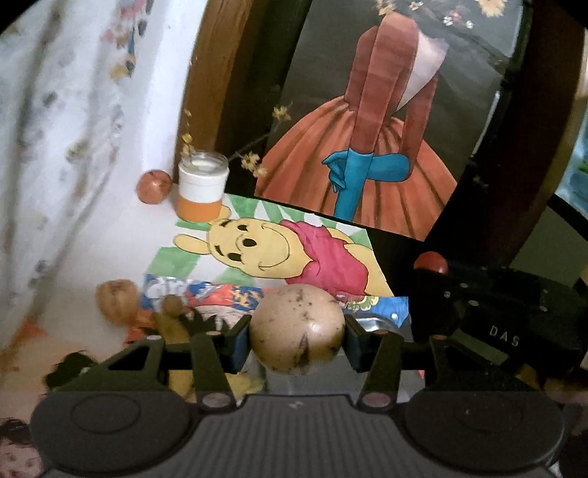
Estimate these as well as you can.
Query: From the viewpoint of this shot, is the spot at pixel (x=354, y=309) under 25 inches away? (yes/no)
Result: yes
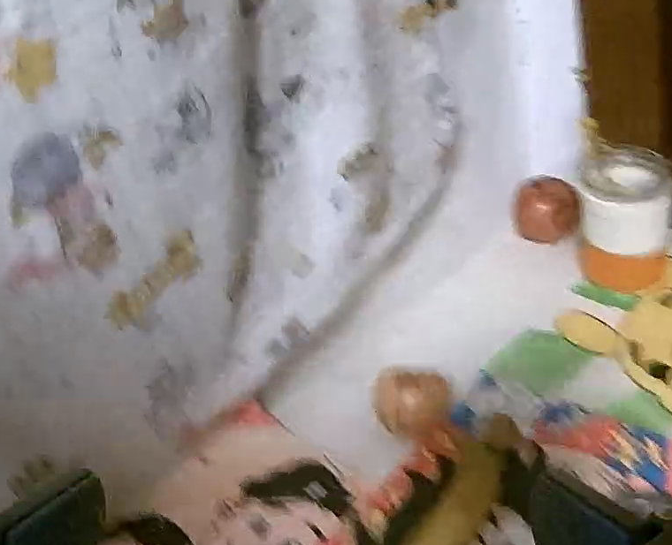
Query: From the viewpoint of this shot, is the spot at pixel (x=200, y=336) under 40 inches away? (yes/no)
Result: yes
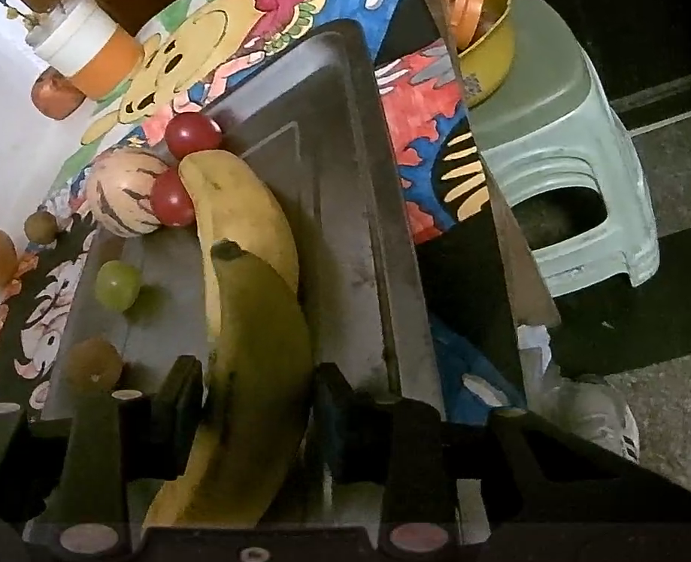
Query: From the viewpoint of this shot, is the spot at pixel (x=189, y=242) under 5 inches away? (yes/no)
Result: no
